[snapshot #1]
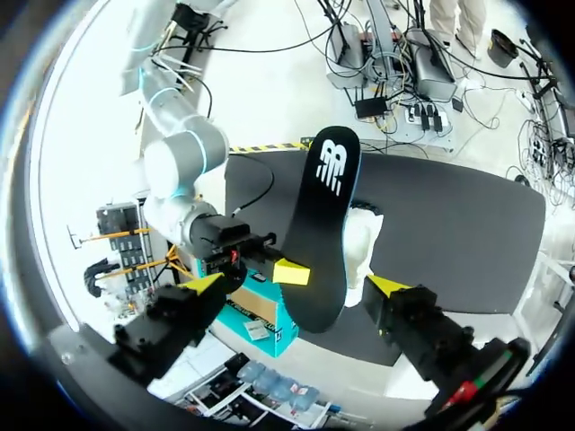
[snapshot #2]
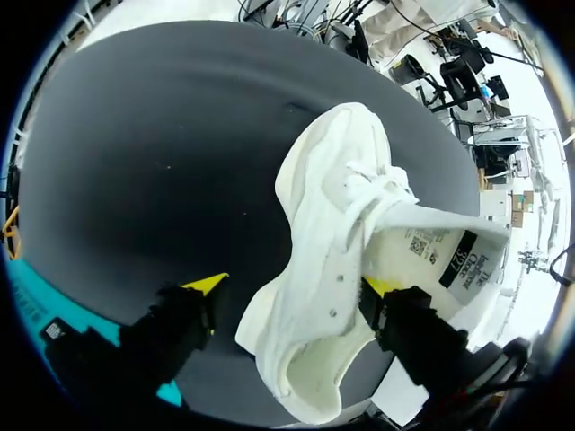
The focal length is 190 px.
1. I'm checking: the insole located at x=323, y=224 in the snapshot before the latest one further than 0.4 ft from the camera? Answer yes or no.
yes
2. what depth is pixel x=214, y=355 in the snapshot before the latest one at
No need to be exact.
7 ft.
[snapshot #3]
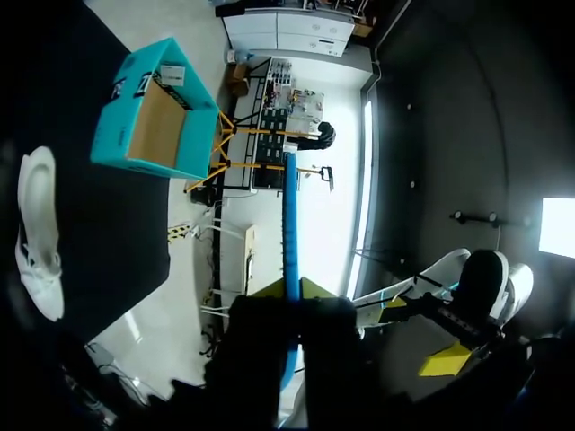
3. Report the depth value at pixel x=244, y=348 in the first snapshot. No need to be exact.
7 ft.
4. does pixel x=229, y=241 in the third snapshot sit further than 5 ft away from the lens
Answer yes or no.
yes
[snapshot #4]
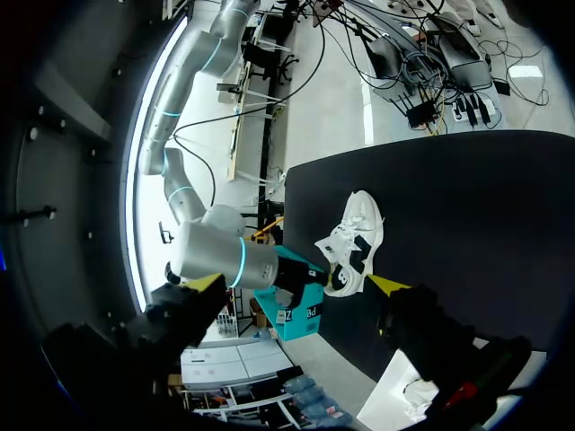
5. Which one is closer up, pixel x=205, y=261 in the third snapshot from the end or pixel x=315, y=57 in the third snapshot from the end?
Pixel x=205, y=261 in the third snapshot from the end is the nearer one.
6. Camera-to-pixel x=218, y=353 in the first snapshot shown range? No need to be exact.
It's about 8 ft away.
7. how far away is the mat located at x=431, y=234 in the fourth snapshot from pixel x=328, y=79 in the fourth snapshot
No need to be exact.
Close to 7 ft.
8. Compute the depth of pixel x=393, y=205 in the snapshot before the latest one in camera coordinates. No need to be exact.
10 ft or so.
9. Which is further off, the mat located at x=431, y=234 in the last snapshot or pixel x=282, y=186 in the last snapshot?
I'd go with pixel x=282, y=186 in the last snapshot.
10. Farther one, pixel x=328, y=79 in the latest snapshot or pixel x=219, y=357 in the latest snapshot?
Pixel x=219, y=357 in the latest snapshot is further.
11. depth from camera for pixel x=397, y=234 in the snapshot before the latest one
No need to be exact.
It's about 10 ft away.
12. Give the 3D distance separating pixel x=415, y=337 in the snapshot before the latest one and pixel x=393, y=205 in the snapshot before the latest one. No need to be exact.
Estimated: 8 ft.
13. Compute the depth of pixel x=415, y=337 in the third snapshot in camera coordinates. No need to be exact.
It's roughly 7 ft from the lens.
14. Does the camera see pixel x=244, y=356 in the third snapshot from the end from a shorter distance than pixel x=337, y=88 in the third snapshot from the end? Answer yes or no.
yes
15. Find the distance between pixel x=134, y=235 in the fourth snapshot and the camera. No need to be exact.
The depth is 8 ft.
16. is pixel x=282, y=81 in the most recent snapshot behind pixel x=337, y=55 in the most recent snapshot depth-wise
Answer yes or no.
yes
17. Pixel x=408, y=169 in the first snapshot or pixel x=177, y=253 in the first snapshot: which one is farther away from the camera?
Pixel x=177, y=253 in the first snapshot is farther.
